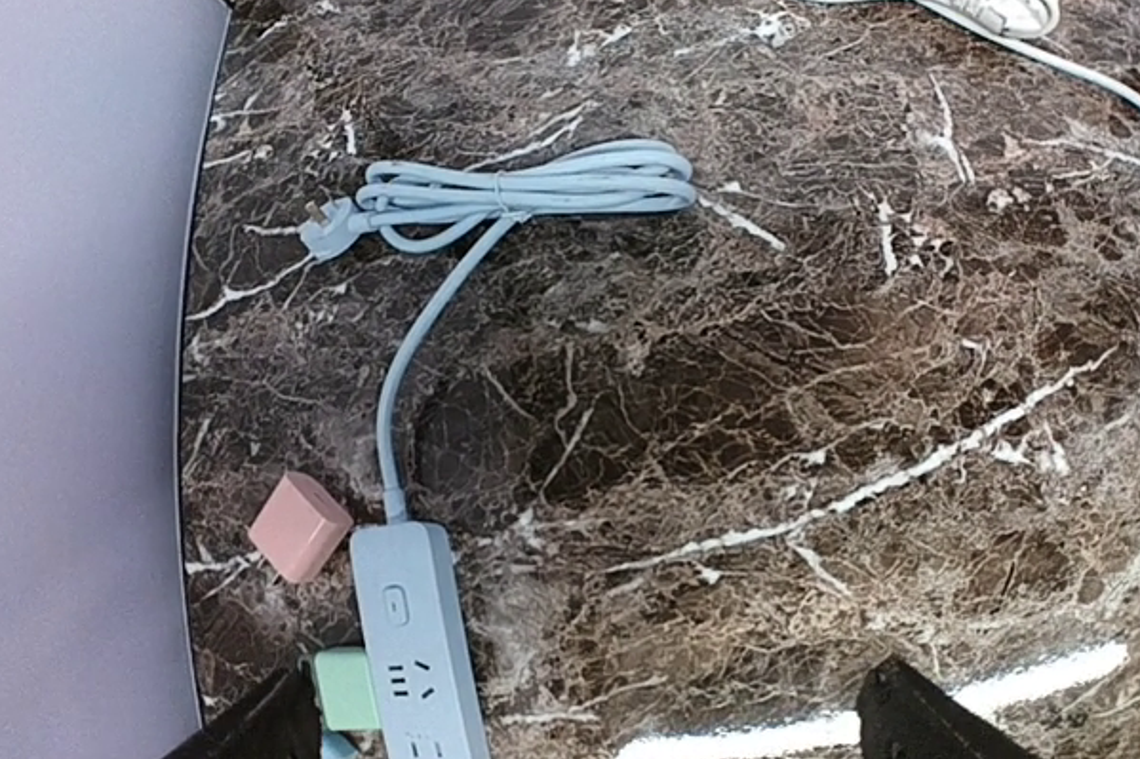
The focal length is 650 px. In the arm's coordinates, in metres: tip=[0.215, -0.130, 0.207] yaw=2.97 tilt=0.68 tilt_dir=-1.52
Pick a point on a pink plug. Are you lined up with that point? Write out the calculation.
Pink plug: pixel (299, 525)
Spot straight below the gripper: (673, 586)
Error right in the picture ≈ -0.180 m
Error up in the picture ≈ 0.026 m
Picture right, in the arm's axes = (cos(yaw), sin(yaw)) = (cos(2.97), sin(2.97)) = (-0.985, 0.171)
Picture up, in the arm's axes = (-sin(yaw), cos(yaw)) = (-0.171, -0.985)
Move = error right × picture right + error up × picture up = -0.180 × (-0.985, 0.171) + 0.026 × (-0.171, -0.985) = (0.173, -0.056) m
New position = tip + move = (0.215, -0.130) + (0.173, -0.056) = (0.388, -0.186) m
Distance to move = √(0.173² + (-0.056)²) = 0.182 m
Lined up (within 0.02 m)? 0.182 ≥ 0.02, so no
